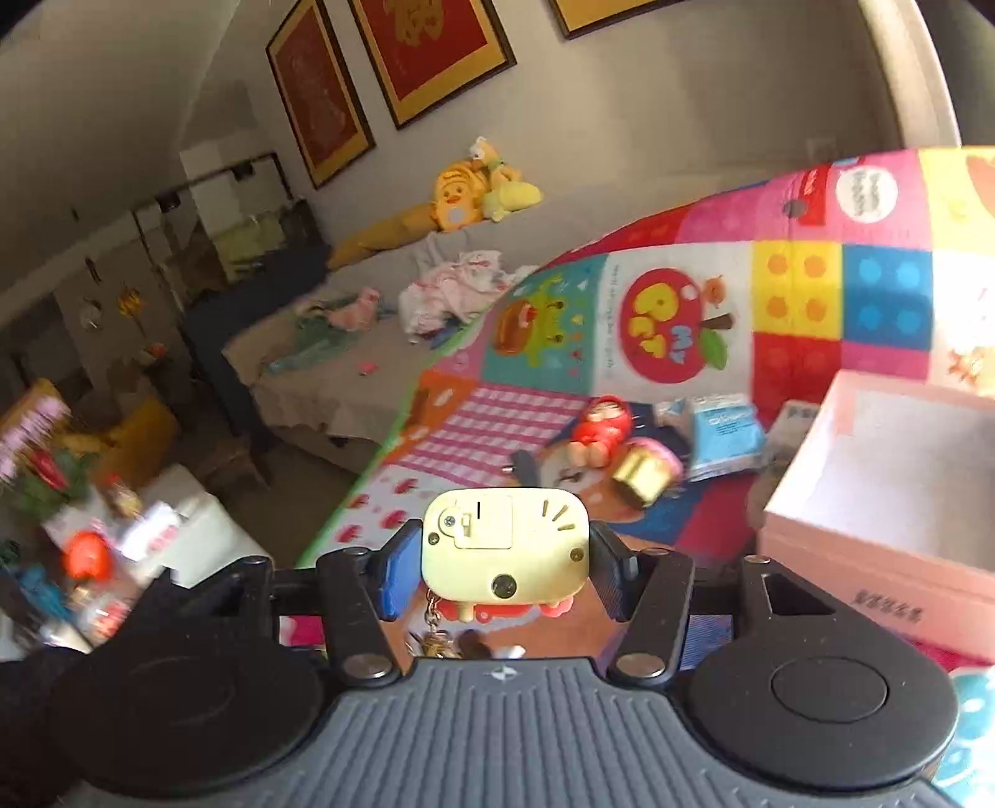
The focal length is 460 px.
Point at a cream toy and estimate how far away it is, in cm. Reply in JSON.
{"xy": [505, 547], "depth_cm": 12.5}
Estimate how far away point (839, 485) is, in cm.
30.8
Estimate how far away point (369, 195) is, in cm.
202.2
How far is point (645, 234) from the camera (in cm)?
53.1
